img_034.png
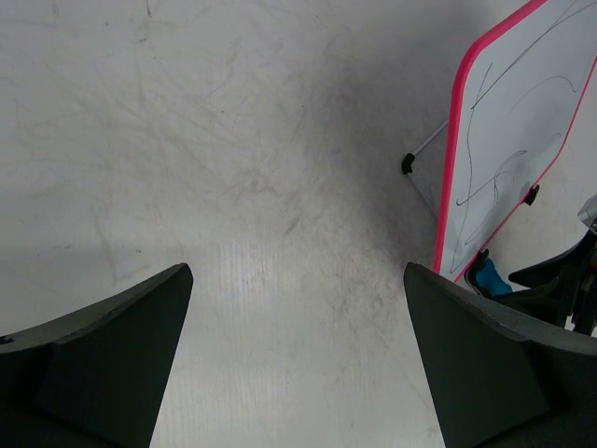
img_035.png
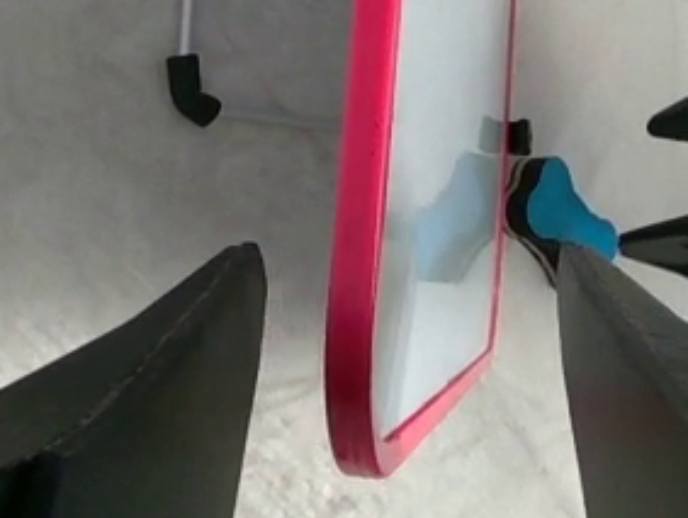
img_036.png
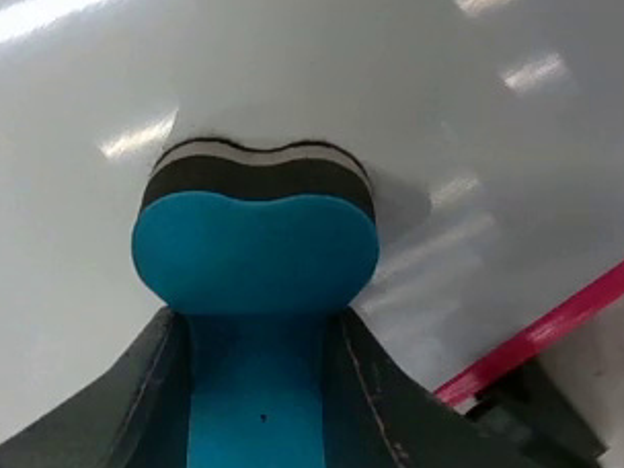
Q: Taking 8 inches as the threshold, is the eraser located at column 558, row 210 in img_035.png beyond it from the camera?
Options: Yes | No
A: Yes
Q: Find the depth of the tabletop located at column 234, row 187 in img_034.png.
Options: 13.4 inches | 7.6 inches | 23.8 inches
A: 13.4 inches
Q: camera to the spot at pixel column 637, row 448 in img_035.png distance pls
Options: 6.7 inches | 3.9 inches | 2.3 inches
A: 3.9 inches
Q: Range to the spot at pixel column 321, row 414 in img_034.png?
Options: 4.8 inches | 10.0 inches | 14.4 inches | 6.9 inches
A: 14.4 inches
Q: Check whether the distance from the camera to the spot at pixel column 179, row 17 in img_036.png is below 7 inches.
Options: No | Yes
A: Yes
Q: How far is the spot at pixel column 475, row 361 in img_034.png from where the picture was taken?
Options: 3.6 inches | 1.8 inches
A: 3.6 inches
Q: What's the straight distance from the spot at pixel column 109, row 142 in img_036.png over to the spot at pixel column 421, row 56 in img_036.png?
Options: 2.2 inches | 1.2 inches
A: 2.2 inches
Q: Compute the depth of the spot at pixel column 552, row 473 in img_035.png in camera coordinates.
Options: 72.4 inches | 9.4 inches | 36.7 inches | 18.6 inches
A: 18.6 inches
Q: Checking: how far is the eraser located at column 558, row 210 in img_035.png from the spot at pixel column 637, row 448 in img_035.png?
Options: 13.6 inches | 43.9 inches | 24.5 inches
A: 13.6 inches
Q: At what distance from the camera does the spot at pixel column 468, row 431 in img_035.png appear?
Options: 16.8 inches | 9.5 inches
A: 16.8 inches
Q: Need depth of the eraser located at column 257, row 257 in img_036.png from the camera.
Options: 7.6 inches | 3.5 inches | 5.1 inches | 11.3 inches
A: 5.1 inches
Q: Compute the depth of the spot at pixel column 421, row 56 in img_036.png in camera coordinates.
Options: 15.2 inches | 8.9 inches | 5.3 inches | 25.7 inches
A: 5.3 inches
